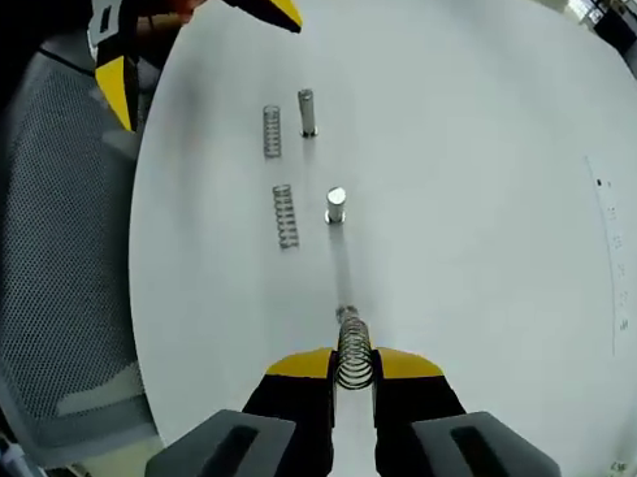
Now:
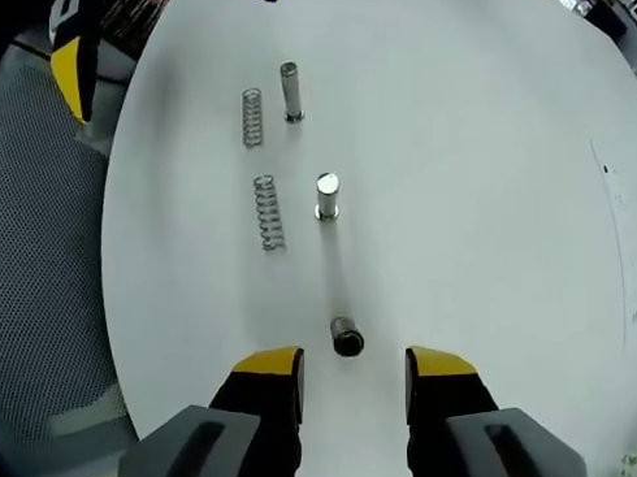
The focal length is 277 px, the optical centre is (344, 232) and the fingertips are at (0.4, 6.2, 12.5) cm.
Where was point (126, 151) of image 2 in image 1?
[154, 158]
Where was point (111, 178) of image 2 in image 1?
[138, 183]
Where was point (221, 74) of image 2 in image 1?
[244, 91]
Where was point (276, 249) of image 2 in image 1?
[291, 248]
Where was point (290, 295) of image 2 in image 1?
[302, 291]
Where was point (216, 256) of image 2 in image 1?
[238, 254]
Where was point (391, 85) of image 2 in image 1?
[398, 103]
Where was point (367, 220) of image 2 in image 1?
[371, 226]
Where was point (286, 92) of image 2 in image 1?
[303, 113]
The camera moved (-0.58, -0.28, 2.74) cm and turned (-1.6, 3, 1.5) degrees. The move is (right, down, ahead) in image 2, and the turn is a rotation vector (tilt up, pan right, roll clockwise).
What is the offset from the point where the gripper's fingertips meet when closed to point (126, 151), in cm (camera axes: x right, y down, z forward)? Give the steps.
Same point in image 1: (154, 158)
Lens distortion: too large to triangulate
Depth ≈ 19.3 cm
Right of the camera ≈ -20.6 cm
Down from the camera ≈ -7.7 cm
From the fingertips = (right, down, depth) - fingertips = (-20.6, -7.7, 19.3) - (0.4, 6.2, 12.5) = (-21.0, -13.9, 6.8) cm
If I closed now, would that point be between the fingertips? no
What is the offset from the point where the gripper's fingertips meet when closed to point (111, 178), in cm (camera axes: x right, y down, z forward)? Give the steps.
Same point in image 1: (138, 183)
Lens distortion: too large to triangulate
Depth ≈ 18.7 cm
Right of the camera ≈ -21.9 cm
Down from the camera ≈ -5.1 cm
From the fingertips = (right, down, depth) - fingertips = (-21.9, -5.1, 18.7) - (0.4, 6.2, 12.5) = (-22.3, -11.3, 6.2) cm
If I closed now, would that point be between the fingertips? no
